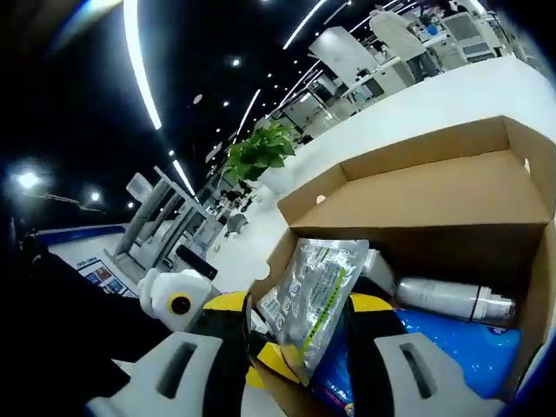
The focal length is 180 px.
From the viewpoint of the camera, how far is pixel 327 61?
4.229 metres

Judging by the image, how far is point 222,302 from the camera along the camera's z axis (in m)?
0.087

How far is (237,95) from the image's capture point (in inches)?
158.51

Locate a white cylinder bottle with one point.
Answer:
(452, 300)

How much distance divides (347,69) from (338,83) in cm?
66.9

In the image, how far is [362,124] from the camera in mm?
646

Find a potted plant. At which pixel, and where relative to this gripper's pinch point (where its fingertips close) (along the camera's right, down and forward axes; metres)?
(261, 148), offset (-0.139, -0.319, 0.586)

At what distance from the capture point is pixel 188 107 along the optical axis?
2839mm

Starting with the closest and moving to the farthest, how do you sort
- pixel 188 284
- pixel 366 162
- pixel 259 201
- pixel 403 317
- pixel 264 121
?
pixel 403 317
pixel 188 284
pixel 366 162
pixel 259 201
pixel 264 121

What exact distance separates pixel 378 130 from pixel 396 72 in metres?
2.557

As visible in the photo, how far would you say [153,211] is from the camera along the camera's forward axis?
2295 mm

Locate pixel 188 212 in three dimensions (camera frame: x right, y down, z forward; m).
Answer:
(-1.619, 0.001, 2.521)

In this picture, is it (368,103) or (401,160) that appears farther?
(368,103)

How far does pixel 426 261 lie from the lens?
115 mm

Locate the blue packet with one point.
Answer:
[465, 347]

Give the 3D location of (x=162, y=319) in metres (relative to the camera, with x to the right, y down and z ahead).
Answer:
(-0.133, 0.109, 0.127)

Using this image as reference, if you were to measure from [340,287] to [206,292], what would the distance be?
13.9cm

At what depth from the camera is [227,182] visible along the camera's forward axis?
548.3 centimetres

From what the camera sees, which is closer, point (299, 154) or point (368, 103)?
point (299, 154)

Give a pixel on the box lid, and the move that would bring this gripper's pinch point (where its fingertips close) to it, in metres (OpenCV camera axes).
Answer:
[434,187], offset (0.122, -0.079, 0.005)

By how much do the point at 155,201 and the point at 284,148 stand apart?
243.3cm

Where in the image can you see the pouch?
[313, 287]
